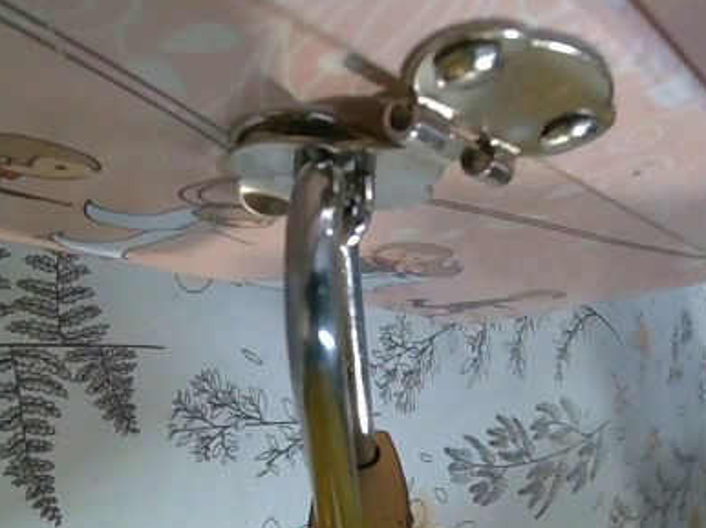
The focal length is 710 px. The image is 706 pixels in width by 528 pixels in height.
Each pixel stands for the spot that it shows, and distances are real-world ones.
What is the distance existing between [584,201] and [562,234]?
0.017 metres

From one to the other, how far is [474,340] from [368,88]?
155 mm

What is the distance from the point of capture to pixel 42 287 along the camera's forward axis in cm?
11.5

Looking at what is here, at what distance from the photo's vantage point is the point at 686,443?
1.112 feet

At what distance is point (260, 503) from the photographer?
0.465 feet

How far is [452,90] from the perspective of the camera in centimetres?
6.2

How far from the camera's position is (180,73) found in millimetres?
62

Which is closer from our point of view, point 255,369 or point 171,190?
point 171,190

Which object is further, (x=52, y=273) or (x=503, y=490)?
(x=503, y=490)

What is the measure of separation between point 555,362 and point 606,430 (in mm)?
48

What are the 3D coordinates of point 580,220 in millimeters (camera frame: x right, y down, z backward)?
(34, -6, -108)

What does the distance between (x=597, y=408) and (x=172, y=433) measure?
7.45 inches

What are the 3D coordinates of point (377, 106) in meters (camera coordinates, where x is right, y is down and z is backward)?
(0.002, -0.014, -0.067)

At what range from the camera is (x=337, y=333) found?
72 mm

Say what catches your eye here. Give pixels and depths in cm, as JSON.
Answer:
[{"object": "small brass padlock", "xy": [394, 517], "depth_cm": 8.5}, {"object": "hasp", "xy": [494, 79], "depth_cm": 6.0}]

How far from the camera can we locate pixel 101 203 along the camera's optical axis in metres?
0.095

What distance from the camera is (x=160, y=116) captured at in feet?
0.228

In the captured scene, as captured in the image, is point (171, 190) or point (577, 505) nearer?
point (171, 190)
